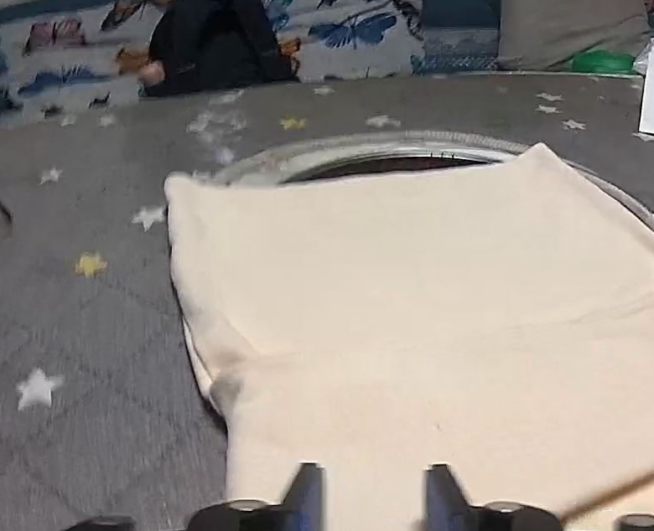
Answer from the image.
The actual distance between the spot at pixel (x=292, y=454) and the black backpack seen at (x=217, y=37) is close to 1.426 m.
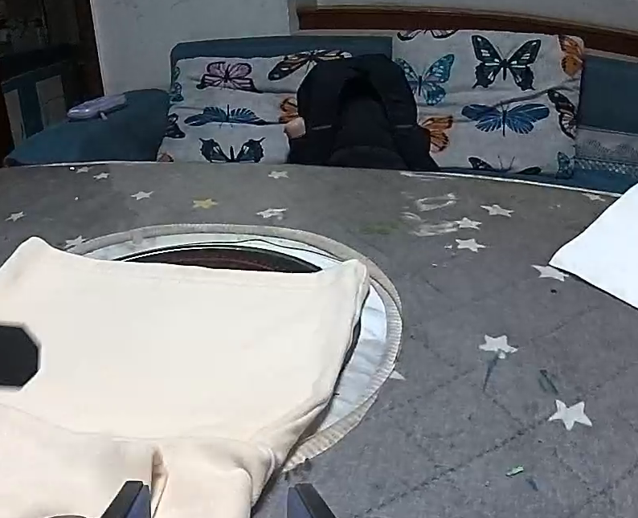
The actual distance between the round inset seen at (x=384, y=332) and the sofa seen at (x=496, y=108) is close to 1.529 m.
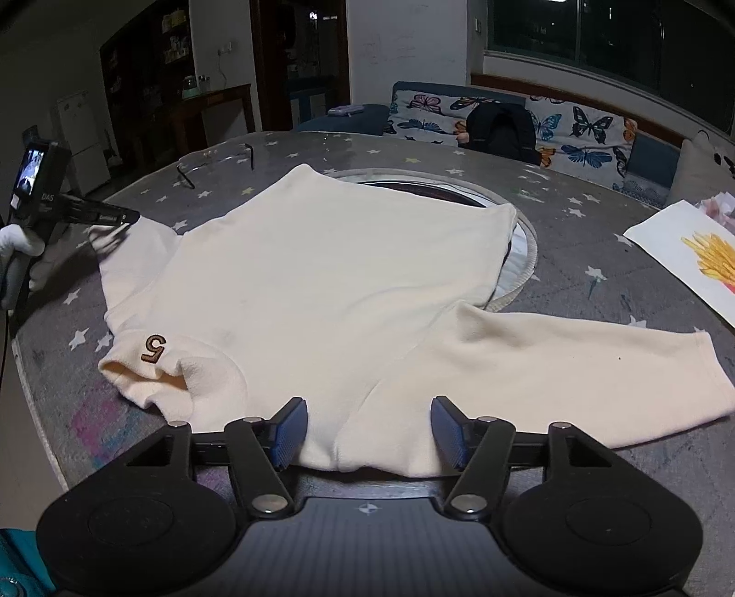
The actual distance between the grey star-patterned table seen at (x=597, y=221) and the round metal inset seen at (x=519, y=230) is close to 0.136 m.
